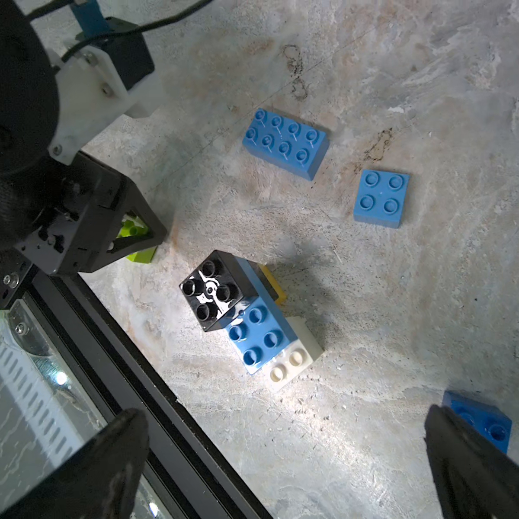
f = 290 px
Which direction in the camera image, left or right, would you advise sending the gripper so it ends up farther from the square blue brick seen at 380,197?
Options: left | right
left
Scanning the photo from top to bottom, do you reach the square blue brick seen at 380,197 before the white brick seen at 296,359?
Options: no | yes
yes
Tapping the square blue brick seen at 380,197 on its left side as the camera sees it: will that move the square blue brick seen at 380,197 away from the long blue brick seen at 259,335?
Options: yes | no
yes
